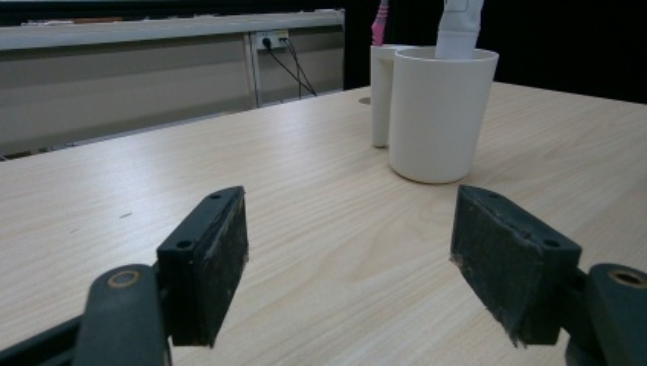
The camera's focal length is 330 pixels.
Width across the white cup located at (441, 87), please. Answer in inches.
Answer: 2.7
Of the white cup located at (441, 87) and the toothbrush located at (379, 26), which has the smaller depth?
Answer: white cup
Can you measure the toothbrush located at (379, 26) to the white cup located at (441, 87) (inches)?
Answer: 4.0
